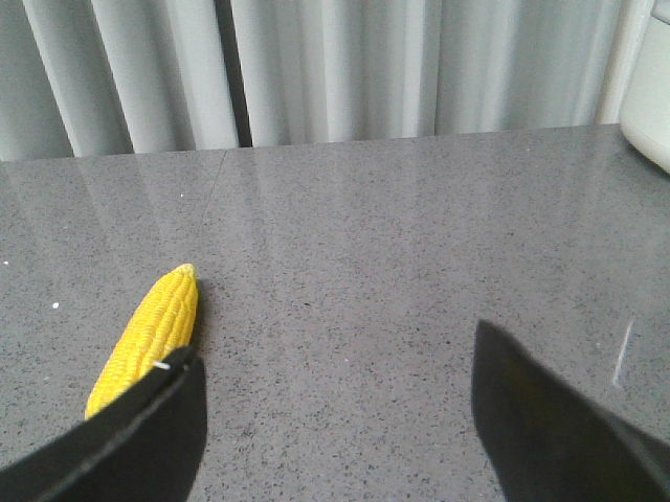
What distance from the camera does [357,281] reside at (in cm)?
48.3

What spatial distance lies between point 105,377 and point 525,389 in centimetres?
31.6

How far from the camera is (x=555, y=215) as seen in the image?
559 mm

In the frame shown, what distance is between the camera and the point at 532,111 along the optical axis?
767 millimetres

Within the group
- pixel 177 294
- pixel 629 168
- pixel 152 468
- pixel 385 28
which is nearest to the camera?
pixel 152 468

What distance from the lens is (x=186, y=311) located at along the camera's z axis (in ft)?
1.347

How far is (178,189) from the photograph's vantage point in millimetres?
655

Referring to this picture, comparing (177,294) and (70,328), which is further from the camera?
(70,328)

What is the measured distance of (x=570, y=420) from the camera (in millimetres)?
79

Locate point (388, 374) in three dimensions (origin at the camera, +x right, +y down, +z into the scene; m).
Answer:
(0.043, 0.102, 0.388)

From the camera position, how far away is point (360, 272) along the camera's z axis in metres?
0.493

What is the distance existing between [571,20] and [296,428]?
632mm

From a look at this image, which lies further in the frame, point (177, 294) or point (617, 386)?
point (177, 294)

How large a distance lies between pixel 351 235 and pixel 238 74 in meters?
0.317

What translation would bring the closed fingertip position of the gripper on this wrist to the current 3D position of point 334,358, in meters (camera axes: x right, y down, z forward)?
(-0.001, 0.062, 0.288)

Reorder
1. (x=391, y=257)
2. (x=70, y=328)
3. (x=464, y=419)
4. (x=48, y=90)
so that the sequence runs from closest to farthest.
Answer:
(x=464, y=419), (x=70, y=328), (x=391, y=257), (x=48, y=90)

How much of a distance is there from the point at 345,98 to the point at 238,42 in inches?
6.32

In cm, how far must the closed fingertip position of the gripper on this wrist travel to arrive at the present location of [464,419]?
26.7

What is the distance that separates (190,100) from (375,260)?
1.297ft

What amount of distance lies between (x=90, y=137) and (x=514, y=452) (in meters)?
0.780

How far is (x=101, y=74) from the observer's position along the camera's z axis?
28.31 inches

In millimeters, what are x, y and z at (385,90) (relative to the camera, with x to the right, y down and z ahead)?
(76, -209, 728)

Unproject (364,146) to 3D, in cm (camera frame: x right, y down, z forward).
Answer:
(4.7, -13.2, 73.7)

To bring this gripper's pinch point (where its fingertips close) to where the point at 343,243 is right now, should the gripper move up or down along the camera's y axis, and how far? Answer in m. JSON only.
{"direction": "up", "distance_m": 0.028}

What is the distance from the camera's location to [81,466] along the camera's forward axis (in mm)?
69

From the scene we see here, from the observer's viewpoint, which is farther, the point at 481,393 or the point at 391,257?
the point at 391,257

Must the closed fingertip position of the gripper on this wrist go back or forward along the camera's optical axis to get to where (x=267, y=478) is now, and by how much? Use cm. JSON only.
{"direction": "forward", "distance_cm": 20.8}
